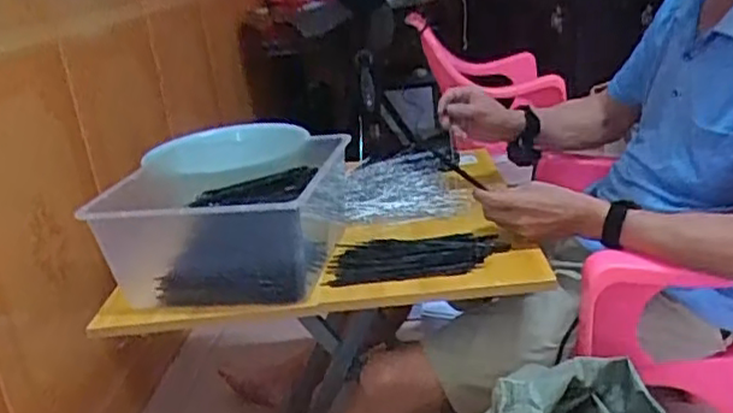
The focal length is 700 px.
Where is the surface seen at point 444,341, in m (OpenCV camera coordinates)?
(0.107, 0.185, 0.960)

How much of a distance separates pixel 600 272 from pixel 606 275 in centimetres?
1.1

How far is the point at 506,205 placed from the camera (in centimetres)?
90.7

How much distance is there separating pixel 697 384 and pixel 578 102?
0.467m

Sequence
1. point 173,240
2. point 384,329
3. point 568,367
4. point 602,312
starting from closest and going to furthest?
1. point 568,367
2. point 173,240
3. point 602,312
4. point 384,329

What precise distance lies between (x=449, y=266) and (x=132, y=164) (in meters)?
0.891

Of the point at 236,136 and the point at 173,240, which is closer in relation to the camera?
the point at 173,240

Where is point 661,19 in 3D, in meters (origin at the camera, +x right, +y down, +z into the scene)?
(0.482, -0.305, 1.151)

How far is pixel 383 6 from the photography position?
1441 millimetres

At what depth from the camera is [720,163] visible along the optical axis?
895 millimetres

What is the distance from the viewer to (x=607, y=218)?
0.917 metres

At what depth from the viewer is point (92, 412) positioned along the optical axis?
137.5 centimetres

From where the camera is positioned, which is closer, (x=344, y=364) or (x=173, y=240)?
(x=173, y=240)

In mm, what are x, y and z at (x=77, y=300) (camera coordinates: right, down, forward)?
(-530, 172, 1287)

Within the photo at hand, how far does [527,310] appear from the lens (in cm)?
94.2

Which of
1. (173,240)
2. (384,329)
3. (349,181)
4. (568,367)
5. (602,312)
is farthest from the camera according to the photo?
(384,329)

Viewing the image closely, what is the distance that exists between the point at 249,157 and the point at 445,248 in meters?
0.410

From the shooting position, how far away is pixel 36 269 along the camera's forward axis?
1199mm

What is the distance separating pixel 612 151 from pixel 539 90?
1.602 ft

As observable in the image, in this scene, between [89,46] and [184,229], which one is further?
[89,46]

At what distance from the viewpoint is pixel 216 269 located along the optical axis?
0.839 metres

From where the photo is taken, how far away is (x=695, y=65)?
1002 millimetres

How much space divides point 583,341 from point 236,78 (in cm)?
137.0
